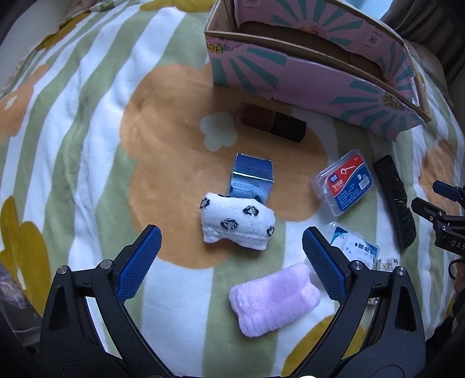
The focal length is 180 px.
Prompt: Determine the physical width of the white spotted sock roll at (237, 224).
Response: 1.5 inches

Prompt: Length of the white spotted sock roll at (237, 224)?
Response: 2.6 inches

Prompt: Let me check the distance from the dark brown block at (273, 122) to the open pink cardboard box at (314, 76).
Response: 3.0 inches

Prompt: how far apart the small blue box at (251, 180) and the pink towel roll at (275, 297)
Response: 4.4 inches

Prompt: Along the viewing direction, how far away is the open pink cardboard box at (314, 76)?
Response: 6.4 inches

